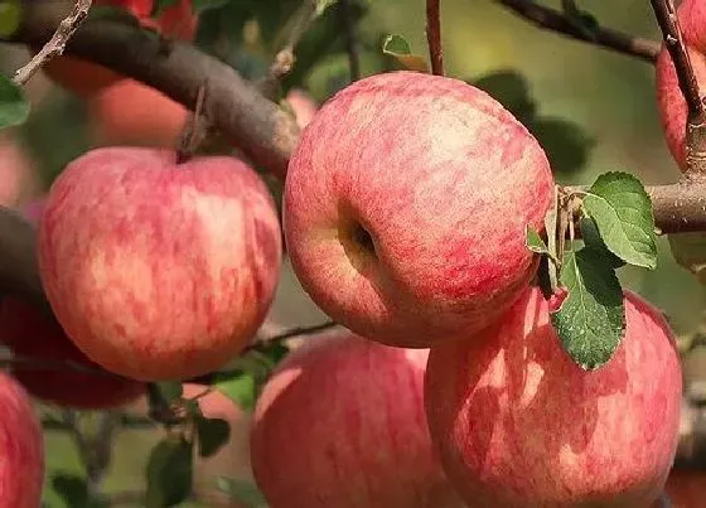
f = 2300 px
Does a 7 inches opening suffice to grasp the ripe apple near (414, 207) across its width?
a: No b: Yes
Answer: b: Yes
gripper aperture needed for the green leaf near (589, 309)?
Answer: 0.9 inches
